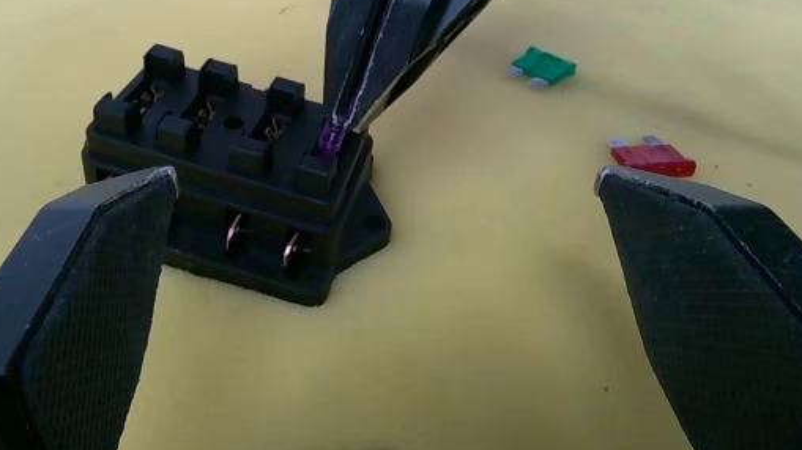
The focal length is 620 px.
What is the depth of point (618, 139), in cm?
18.4
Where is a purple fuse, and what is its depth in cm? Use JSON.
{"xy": [333, 137], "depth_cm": 13.6}
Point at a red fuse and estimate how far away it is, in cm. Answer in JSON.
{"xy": [653, 158], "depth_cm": 17.0}
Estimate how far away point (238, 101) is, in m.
0.15
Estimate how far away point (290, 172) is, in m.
0.14
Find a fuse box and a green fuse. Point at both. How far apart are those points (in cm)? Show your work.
Fuse box: at (230, 173), depth ≈ 13.7 cm
Green fuse: at (541, 66), depth ≈ 21.4 cm
Gap across the image ≈ 10.0 cm
Depth gap = 21.4 - 13.7 = 7.7 cm
Straight-line distance = √(gap across the image² + depth gap²) = √(10.0² + 7.7²) = 12.6 cm
